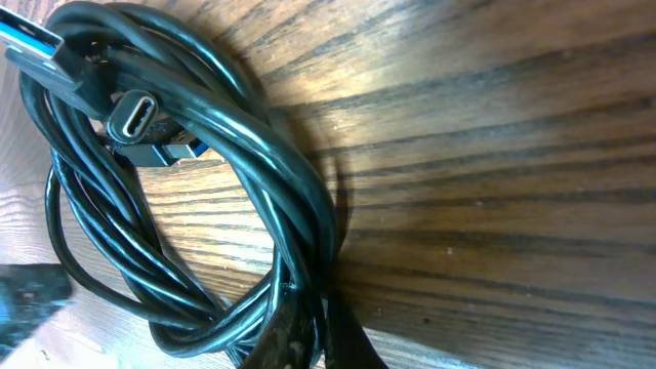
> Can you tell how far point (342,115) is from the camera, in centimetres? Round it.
Its depth is about 7 cm.
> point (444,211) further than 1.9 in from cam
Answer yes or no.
yes
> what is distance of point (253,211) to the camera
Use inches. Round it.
It's 4 in away.
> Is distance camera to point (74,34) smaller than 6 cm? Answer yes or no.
no
